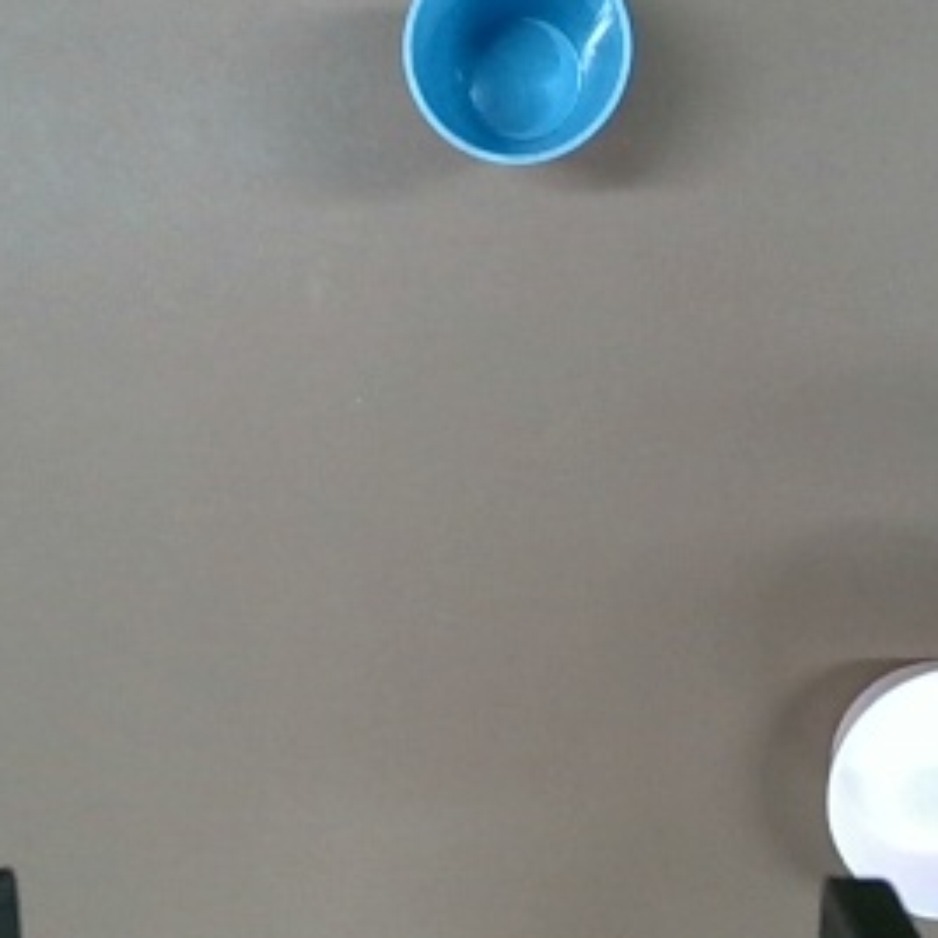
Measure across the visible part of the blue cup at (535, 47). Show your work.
Actual size ≈ 8.8 cm
Opposite edges: (404, 47), (631, 47)
Size in pixels = 631 − 404 = 227 px
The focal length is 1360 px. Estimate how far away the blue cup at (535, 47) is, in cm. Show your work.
Distance from the camera = focal length × actual size / size in pixels = 1360 × 8.8 / 227 = 52.7 cm
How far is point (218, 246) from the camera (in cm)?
60.7
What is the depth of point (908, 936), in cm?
13.2
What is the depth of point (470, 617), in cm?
63.1
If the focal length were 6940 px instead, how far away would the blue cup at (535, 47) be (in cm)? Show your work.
Distance from the camera = focal length × actual size / size in pixels = 6940 × 8.8 / 227 = 269.0 cm
